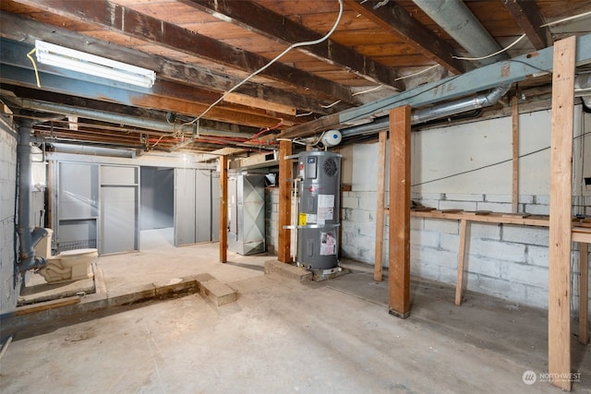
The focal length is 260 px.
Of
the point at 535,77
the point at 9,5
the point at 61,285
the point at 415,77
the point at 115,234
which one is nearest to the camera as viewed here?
the point at 9,5

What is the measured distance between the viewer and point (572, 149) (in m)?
1.45

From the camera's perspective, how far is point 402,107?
2.32 metres

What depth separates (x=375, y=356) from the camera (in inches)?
71.9

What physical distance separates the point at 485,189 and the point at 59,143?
6555 mm

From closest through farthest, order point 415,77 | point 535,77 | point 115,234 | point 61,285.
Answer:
point 535,77 → point 415,77 → point 61,285 → point 115,234

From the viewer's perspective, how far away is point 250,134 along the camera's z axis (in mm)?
3898

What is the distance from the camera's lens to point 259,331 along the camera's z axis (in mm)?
2166

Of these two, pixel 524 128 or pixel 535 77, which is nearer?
pixel 535 77

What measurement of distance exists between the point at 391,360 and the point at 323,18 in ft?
7.39

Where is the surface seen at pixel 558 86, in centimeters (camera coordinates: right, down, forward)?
(152, -64, 151)

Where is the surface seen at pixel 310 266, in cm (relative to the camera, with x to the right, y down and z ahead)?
(19, 88, 332)

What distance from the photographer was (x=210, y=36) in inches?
67.5

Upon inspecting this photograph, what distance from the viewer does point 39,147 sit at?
443 centimetres

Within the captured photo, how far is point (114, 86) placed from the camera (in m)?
2.10

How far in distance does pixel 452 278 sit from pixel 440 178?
1206mm

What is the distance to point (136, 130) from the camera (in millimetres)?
3398

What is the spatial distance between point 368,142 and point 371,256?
5.65ft

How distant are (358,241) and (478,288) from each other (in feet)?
5.37

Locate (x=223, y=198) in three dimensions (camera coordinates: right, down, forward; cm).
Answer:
(-131, 3, 477)

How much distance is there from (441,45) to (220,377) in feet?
8.62

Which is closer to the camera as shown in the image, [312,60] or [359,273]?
[312,60]
